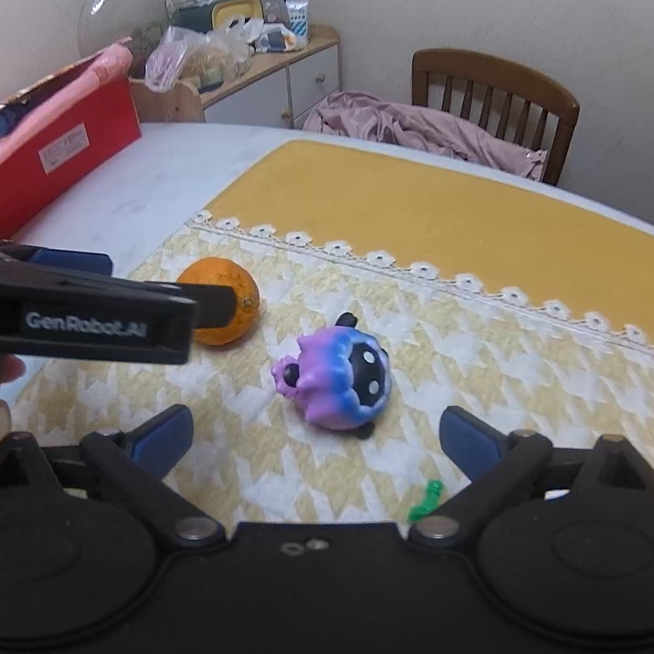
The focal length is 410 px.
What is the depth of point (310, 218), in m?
0.355
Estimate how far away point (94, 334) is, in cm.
10.6
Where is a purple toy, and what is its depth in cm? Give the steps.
Pixel: (336, 375)
Endpoints: (298, 338), (377, 416)
Span in pixels = √((377 − 298)² + (416 − 338)²) = 111 px
True span ≈ 5.6 cm
Distance = focal length × true span / span in pixels = 410 × 5.6 / 111 = 20.7 cm
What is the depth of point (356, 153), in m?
0.437
